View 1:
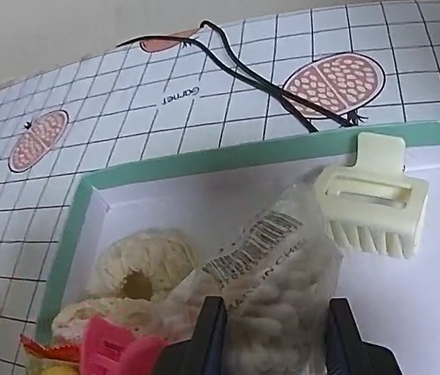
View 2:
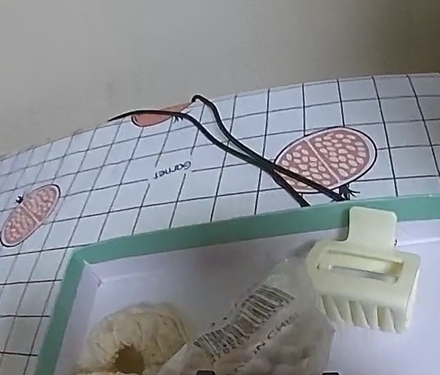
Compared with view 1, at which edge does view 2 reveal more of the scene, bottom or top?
top
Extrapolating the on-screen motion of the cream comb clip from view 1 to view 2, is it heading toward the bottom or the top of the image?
the bottom
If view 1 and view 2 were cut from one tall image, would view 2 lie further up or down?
up
